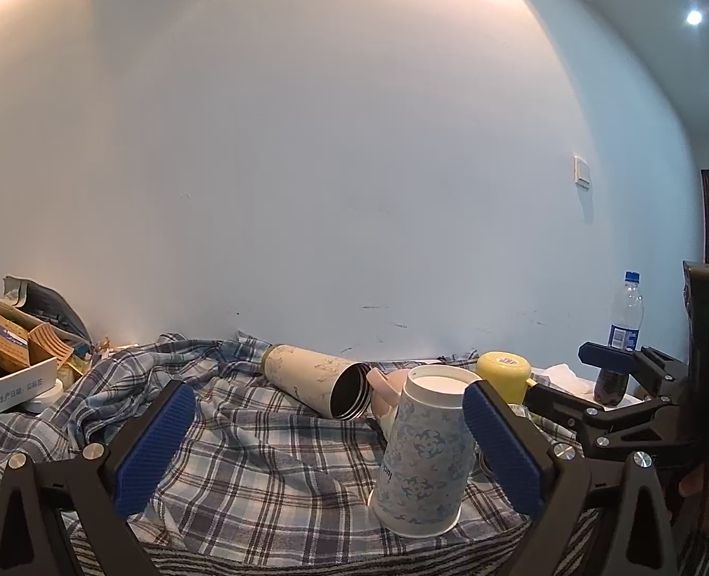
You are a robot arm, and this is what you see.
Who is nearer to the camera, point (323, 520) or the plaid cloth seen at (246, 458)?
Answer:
point (323, 520)
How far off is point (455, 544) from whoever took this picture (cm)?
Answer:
19 centimetres
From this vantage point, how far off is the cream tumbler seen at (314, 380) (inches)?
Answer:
15 inches
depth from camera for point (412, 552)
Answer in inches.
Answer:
7 inches
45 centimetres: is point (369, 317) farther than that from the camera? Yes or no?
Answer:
yes
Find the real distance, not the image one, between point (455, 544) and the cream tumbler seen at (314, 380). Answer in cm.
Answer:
26 centimetres
